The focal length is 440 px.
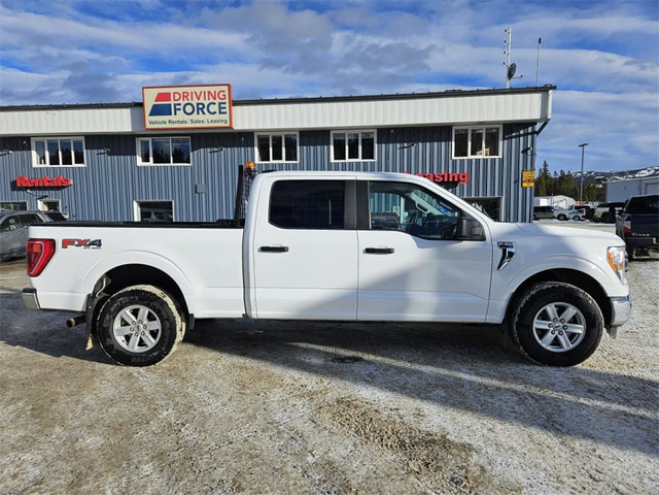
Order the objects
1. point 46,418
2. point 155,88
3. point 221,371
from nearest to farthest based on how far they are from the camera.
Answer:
point 46,418 < point 221,371 < point 155,88

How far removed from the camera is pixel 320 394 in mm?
3781

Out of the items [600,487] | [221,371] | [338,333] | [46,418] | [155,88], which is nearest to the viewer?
[600,487]

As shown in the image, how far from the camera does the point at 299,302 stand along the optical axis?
4383 millimetres

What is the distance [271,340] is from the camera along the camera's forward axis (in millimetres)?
5305

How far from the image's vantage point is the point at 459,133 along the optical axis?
17.1 metres

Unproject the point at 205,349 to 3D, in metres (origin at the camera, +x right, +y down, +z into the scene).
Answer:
(-1.43, 1.17, 5.03)

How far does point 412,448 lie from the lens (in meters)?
2.96

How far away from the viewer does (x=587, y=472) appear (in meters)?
2.69

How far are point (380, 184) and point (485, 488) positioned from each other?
2.82 m

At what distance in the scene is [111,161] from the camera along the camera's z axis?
60.4ft

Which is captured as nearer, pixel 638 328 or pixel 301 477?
pixel 301 477

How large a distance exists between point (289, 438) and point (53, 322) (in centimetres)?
493

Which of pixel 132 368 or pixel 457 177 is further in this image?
pixel 457 177

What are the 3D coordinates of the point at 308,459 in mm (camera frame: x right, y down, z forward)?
(-137, 1374, 2842)

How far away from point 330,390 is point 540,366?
2148 mm

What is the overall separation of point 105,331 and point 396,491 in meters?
3.22

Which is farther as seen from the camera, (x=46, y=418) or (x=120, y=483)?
(x=46, y=418)

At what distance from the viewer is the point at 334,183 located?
4.46m

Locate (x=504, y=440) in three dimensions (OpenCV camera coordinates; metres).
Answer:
(1.21, 1.34, 3.05)

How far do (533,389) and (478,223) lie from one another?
5.12 feet

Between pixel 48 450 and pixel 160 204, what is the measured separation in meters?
16.9

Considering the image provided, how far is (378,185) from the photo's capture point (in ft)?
14.6
